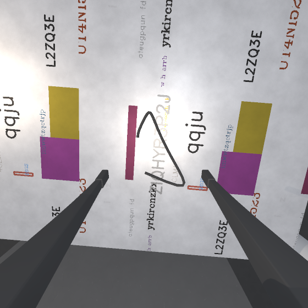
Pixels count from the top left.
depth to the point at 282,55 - 30.0 centimetres
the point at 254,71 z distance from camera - 30.6 centimetres
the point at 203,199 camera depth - 35.5 centimetres
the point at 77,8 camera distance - 29.2 centimetres
